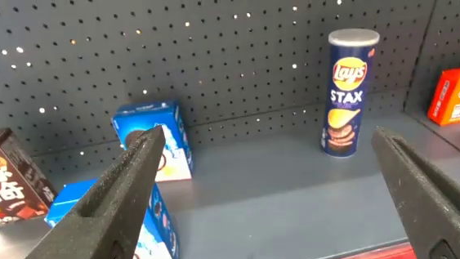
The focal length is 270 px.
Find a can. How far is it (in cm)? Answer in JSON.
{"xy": [353, 42], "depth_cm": 36.1}
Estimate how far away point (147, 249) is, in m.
0.304
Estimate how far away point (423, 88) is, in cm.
58.1
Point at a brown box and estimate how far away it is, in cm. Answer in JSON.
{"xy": [20, 193], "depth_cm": 42.0}
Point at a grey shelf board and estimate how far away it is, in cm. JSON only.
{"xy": [282, 208], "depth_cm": 41.1}
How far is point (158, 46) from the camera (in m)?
0.422
